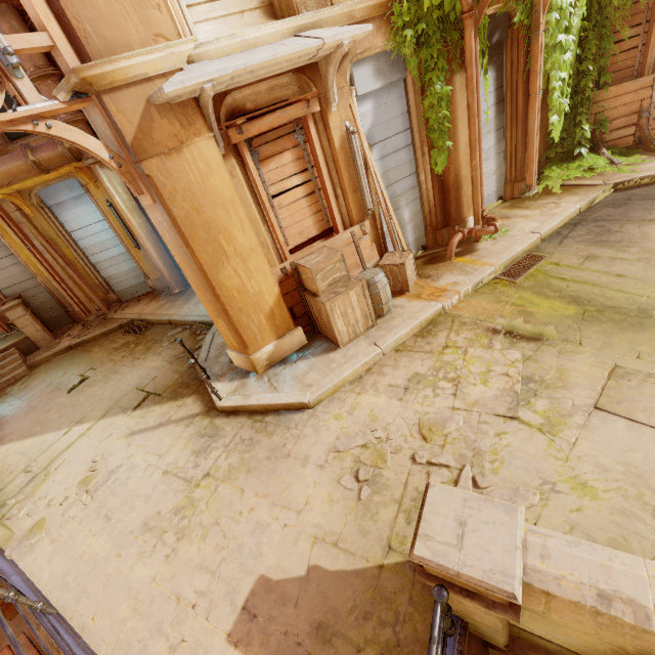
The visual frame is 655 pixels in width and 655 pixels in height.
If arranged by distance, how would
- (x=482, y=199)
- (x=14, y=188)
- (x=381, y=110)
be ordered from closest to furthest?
(x=381, y=110)
(x=482, y=199)
(x=14, y=188)

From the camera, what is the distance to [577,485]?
3.22 metres

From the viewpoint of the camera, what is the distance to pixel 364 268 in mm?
6711

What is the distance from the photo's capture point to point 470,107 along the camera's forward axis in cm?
600

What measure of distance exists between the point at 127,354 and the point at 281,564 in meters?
7.22

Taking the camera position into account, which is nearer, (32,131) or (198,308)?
(32,131)

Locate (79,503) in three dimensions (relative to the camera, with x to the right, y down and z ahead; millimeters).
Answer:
(-3765, 2663, 4969)

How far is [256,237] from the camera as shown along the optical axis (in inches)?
201

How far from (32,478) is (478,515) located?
23.8 feet

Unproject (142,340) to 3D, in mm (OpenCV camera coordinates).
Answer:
(-5077, 352, 9000)

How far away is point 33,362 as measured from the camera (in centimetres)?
981

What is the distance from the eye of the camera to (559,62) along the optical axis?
7.27m

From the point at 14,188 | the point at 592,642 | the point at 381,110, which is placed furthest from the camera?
the point at 14,188

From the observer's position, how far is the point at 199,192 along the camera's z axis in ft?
14.6

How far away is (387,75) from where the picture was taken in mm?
5789

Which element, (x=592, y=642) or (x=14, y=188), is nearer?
(x=592, y=642)

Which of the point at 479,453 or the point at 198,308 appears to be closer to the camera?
the point at 479,453

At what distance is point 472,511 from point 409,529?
54.1 inches

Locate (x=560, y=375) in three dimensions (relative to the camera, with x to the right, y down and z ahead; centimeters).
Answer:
(303, 62, 426)

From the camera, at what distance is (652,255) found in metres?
5.57

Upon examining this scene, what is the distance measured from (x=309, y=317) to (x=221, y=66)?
12.9 ft

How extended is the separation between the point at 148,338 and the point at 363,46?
322 inches

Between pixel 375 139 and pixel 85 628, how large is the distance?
26.6ft
